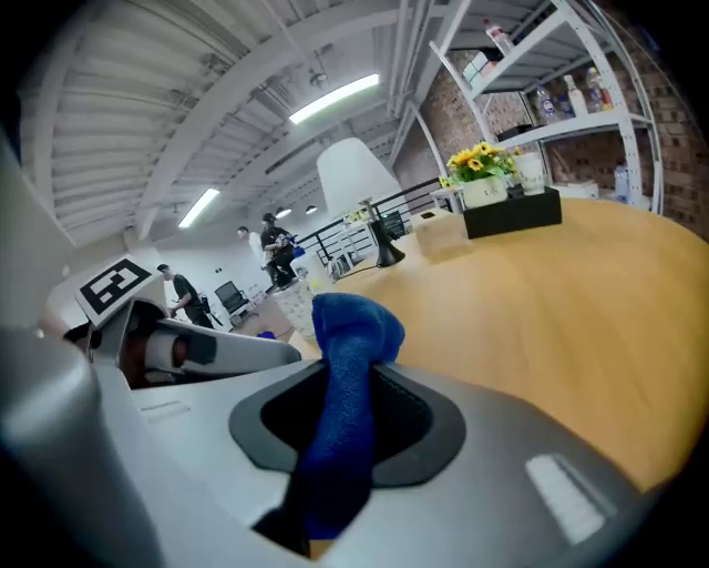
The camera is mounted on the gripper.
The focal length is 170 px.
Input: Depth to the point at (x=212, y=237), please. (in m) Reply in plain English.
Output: The point at (x=212, y=237) lies at roughly 3.47 metres from the camera.
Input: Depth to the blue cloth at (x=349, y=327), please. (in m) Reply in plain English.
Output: The blue cloth at (x=349, y=327) lies at roughly 0.10 metres from the camera.
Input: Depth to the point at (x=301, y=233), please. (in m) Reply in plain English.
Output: The point at (x=301, y=233) lies at roughly 4.69 metres from the camera.
